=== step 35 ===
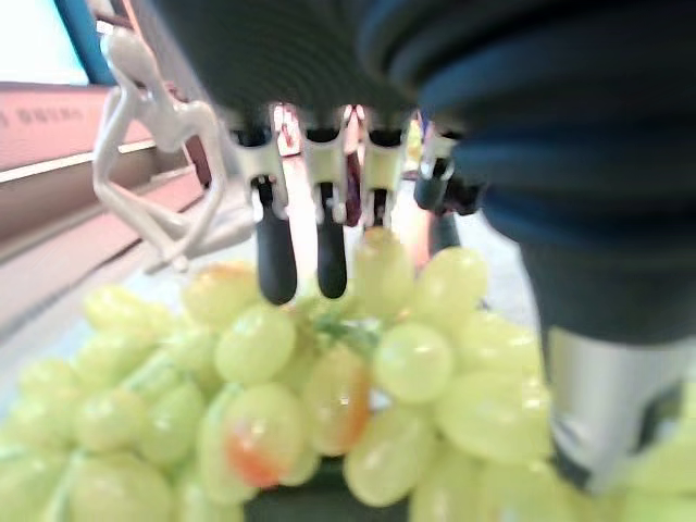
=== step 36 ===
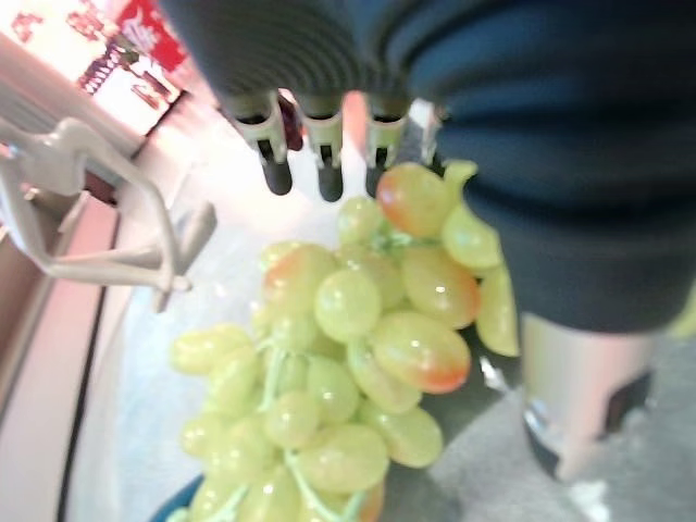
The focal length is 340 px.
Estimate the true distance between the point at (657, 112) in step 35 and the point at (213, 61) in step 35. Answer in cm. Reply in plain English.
Close to 7.7cm.
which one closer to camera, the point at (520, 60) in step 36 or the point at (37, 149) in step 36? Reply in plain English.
It looks like the point at (520, 60) in step 36 is nearer.
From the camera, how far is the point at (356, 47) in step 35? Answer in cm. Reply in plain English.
6.4cm from the camera.
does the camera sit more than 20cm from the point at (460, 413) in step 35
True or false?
false
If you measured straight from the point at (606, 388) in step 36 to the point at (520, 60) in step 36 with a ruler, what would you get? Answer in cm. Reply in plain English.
It's about 5.6cm.
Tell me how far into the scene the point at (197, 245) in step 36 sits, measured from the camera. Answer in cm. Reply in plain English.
About 33.3cm.
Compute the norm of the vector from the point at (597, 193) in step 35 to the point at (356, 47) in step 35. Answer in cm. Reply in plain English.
Best guess: 4.9cm.
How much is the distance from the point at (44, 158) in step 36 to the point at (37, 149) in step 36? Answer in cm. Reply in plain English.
About 0.7cm, straight-line.
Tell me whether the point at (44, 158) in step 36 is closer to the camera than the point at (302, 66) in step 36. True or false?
false
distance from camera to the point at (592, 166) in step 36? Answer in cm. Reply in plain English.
It's about 4.4cm away.
